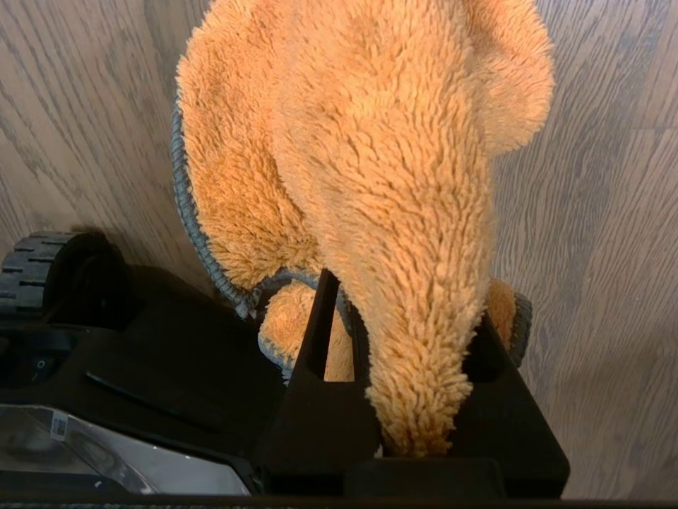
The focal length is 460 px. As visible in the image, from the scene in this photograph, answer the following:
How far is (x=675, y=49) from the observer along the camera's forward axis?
1.150 ft

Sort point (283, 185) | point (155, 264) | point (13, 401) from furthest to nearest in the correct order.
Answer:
point (155, 264) > point (13, 401) > point (283, 185)

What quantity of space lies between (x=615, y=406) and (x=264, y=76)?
0.695 m

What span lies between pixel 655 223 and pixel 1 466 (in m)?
0.614

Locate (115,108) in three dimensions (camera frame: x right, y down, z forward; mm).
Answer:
(-212, -138, 435)

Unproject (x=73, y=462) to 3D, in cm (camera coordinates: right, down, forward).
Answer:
(-19.9, 15.7, 34.3)

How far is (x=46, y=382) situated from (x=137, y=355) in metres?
0.065

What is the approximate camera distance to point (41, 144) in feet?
1.525

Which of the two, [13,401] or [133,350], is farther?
[133,350]

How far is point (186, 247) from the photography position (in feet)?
1.714

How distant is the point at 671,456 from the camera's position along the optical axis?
2.229 feet

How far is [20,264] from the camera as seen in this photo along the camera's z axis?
0.439m

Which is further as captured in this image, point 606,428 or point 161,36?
point 606,428

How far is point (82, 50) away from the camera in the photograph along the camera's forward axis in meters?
0.407

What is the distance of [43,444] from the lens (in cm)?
33.4

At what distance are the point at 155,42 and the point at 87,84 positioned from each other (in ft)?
0.270

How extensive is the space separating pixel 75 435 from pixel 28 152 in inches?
11.96

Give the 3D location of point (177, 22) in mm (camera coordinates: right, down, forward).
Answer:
(-136, -196, 386)

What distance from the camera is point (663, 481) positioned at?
0.719m

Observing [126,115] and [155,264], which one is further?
[155,264]

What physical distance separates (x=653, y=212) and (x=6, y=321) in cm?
60.1

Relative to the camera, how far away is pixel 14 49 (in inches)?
16.21

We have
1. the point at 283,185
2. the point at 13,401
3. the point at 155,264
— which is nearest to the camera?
the point at 283,185
